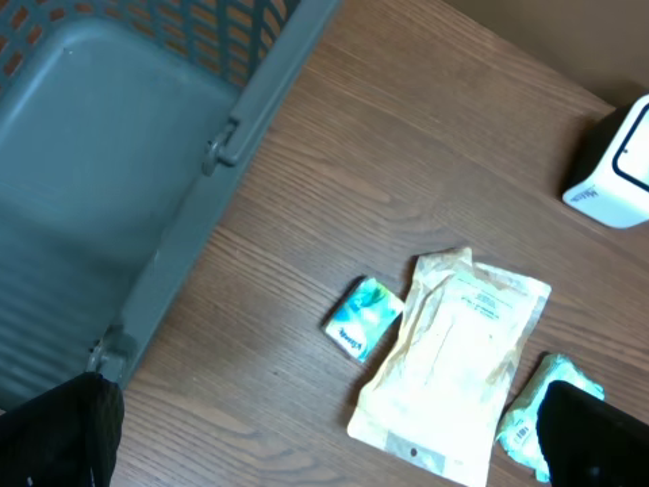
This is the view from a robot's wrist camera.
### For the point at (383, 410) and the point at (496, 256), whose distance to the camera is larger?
The point at (496, 256).

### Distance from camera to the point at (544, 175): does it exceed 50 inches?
Nope.

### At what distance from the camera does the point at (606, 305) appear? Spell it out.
Twenty inches.

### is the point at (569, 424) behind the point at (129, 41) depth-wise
Nope.

